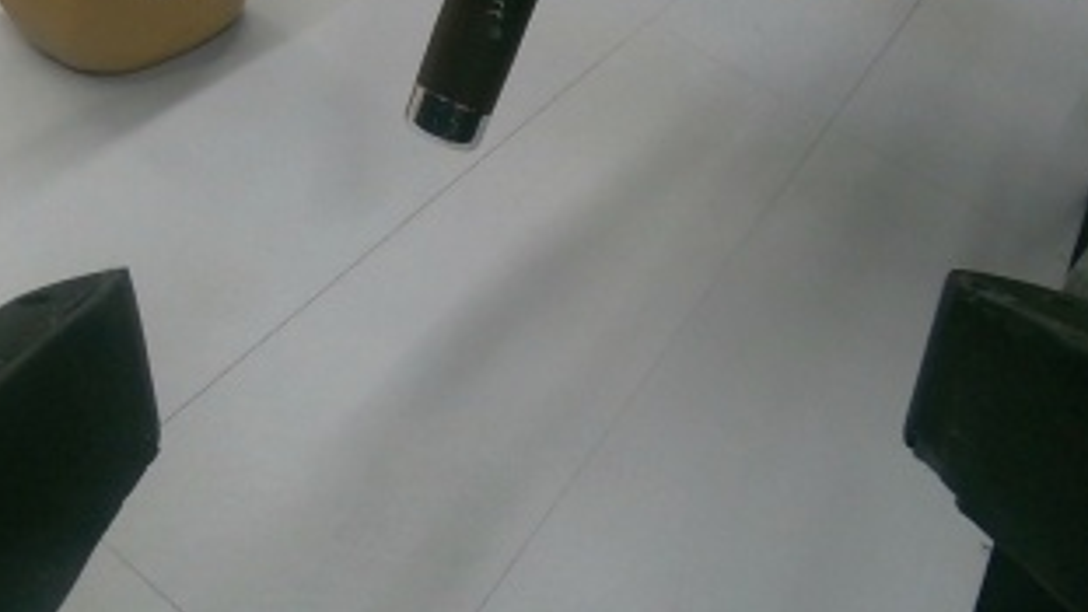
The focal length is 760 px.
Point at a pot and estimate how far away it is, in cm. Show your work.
Location: (117, 1)
Endpoints: (5, 10), (243, 10)
Apparent size = 243 - 5 = 238 px
Actual size: about 7.6 cm
Depth = focal length * actual size / apparent size = 760 * 7.6 / 238 = 24.3 cm
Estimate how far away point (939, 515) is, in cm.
22.0
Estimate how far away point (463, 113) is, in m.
0.16
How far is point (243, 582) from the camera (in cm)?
17.6
